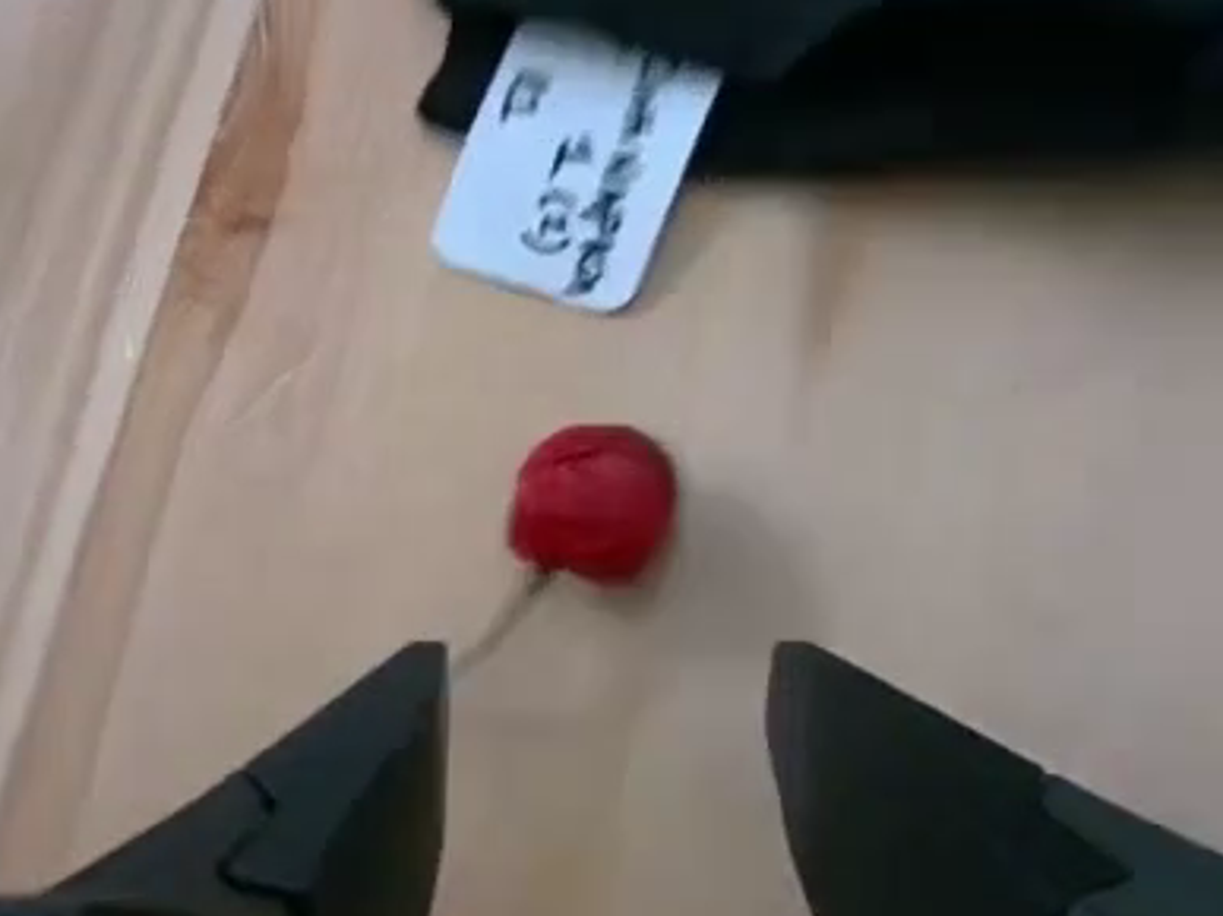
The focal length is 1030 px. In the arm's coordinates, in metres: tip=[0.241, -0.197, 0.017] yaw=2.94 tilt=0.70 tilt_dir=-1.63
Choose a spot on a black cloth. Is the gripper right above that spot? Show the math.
Black cloth: pixel (1003, 55)
Going straight down, the gripper lands at: (637, 738)
Offset right in the image ≈ 0.056 m
Offset up in the image ≈ 0.093 m
Image right, in the arm's axes = (cos(yaw), sin(yaw)) = (cos(2.94), sin(2.94)) = (-0.980, 0.200)
Image up, in the arm's axes = (-sin(yaw), cos(yaw)) = (-0.200, -0.980)
Move = offset right * image right + offset up * image up = 0.056 * (-0.980, 0.200) + 0.093 * (-0.200, -0.980) = (-0.073, -0.080) m
Goal = tip + move = (0.241, -0.197) + (-0.073, -0.080) = (0.168, -0.277) m
Length of the move = sqrt((-0.073)^2 + (-0.080)^2) = 0.108 m
Lined up (within 0.02 m)? 0.108 >= 0.02, so no
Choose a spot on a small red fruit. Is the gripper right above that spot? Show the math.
Small red fruit: pixel (592, 506)
Going straight down, the gripper lands at: (637, 738)
Offset right in the image ≈ -0.005 m
Offset up in the image ≈ 0.028 m
Image right, in the arm's axes = (cos(yaw), sin(yaw)) = (cos(2.94), sin(2.94)) = (-0.980, 0.200)
Image up, in the arm's axes = (-sin(yaw), cos(yaw)) = (-0.200, -0.980)
Move = offset right * image right + offset up * image up = -0.005 * (-0.980, 0.200) + 0.028 * (-0.200, -0.980) = (-0.001, -0.028) m
Goal = tip + move = (0.241, -0.197) + (-0.001, -0.028) = (0.240, -0.225) m
Length of the move = sqrt((-0.001)^2 + (-0.028)^2) = 0.028 m
Lined up (within 0.02 m)? 0.028 >= 0.02, so no
